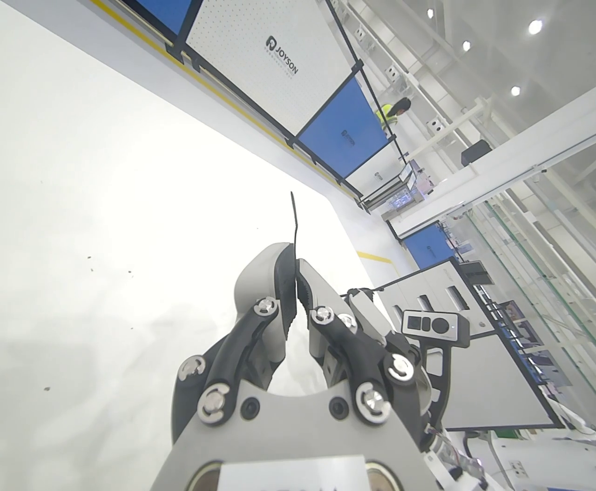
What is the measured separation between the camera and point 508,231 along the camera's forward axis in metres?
3.534

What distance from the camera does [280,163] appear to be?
7.341 ft

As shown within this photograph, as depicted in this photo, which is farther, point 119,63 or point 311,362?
point 119,63

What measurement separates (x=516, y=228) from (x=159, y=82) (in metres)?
5.118

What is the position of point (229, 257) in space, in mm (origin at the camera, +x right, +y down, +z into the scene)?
(-85, -1, 281)

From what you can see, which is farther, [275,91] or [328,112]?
[328,112]

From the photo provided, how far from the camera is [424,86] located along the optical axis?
149.11 inches

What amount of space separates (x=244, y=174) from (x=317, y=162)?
114.06 inches

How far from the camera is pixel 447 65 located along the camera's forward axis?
11.485ft

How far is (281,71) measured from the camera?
1927mm

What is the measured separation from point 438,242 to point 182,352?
4491 millimetres

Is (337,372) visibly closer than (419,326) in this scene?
Yes

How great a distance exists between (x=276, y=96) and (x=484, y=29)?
3138 millimetres

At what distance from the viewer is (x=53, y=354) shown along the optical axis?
0.130m

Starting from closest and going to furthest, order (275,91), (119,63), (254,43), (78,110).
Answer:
1. (78,110)
2. (119,63)
3. (254,43)
4. (275,91)

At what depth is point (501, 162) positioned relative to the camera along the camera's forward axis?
2.743 meters

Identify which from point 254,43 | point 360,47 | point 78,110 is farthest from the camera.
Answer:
point 360,47

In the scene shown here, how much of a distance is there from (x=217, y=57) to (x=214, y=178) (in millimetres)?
2131

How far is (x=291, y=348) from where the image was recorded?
0.284 meters

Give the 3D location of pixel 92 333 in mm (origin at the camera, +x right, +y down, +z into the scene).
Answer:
(-145, 54, 149)

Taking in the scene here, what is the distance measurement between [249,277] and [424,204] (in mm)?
4306

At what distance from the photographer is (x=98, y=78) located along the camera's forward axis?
0.840 ft

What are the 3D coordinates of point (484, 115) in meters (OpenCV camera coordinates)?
(3.044, -2.303, 3.291)
